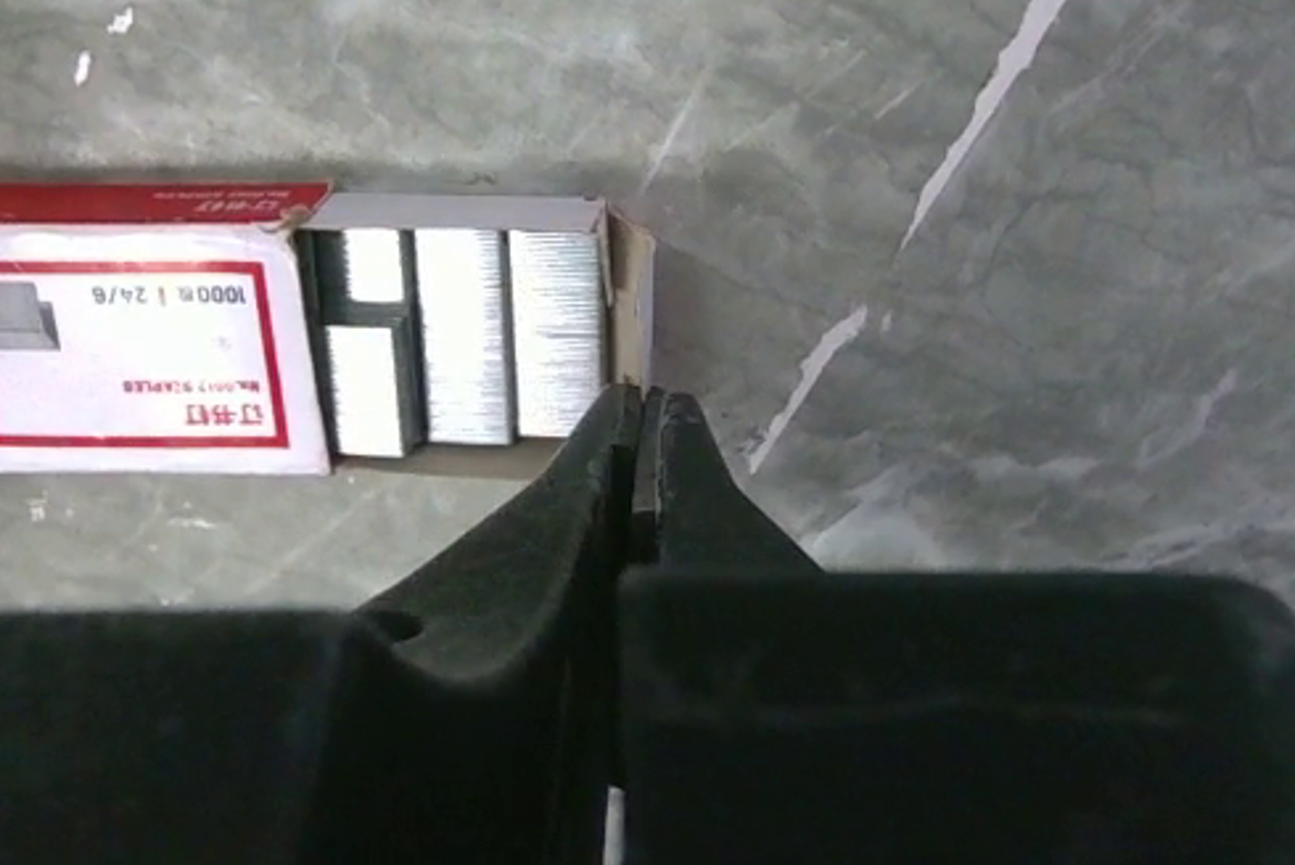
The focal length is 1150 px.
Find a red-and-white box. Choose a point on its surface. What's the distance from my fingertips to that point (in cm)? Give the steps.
Where the fingertips would meet: at (650, 416), depth ≈ 14.9 cm
Red-and-white box: at (62, 324), depth ≈ 15.0 cm
Ahead = object depth - fingertip depth = 15.0 - 14.9 = 0.1 cm
Right of the fingertips ≈ -7.8 cm
Down from the fingertips ≈ -1.2 cm
Distance = √(ahead² + right² + down²) = √(0.1² + (-7.8)² + (-1.2)²) = 7.9 cm
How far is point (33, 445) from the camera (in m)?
0.16
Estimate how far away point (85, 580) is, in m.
0.18
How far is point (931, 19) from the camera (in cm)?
15.4
